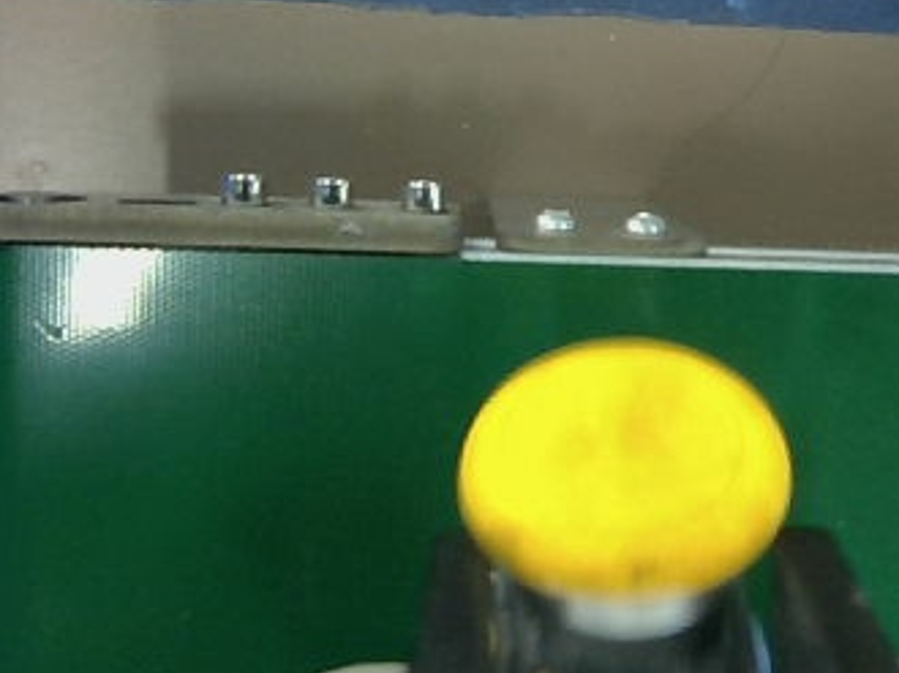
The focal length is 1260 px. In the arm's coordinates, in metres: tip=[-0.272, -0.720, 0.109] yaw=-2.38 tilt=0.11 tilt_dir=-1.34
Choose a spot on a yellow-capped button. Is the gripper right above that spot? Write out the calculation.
Yellow-capped button: at (622, 470)
Spot straight below the gripper: (628, 607)
Gap right in the picture ≈ 0.000 m
Gap up in the picture ≈ 0.018 m
Picture right, in the arm's axes = (cos(yaw), sin(yaw)) = (cos(-2.38), sin(-2.38)) = (-0.724, -0.690)
Picture up, in the arm's axes = (-sin(yaw), cos(yaw)) = (0.690, -0.724)
Move = gap right · picture right + gap up · picture up = 0.000 · (-0.724, -0.690) + 0.018 · (0.690, -0.724) = (0.012, -0.013) m
New position = tip + move = (-0.272, -0.720) + (0.012, -0.013) = (-0.260, -0.733) m
Distance to move = √(0.012² + (-0.013)²) = 0.018 m
Lined up (within 0.02 m)? 0.018 < 0.02, so yes
